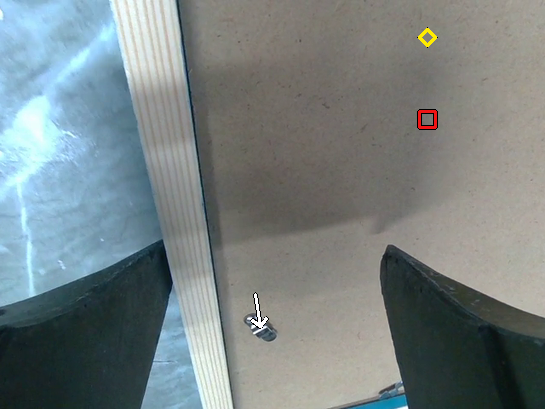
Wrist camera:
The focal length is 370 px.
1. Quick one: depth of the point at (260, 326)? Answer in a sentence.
From the lens, the point at (260, 326) is about 18.6 centimetres away.
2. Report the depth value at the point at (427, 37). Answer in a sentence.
From where the picture was taken, the point at (427, 37) is about 12.1 centimetres away.
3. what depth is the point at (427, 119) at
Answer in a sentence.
Looking through the camera, the point at (427, 119) is about 13.9 centimetres away.
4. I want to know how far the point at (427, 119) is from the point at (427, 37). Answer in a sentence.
The estimated distance from the point at (427, 37) to the point at (427, 119) is 3.1 centimetres.
